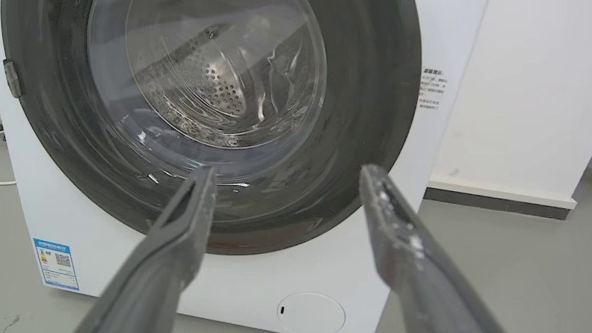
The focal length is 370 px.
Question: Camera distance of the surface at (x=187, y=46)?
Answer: Around 47.7 centimeters.

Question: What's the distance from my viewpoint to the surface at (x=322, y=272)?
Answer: Looks like 58.6 centimeters.

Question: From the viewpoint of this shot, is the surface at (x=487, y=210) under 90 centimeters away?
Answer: No.

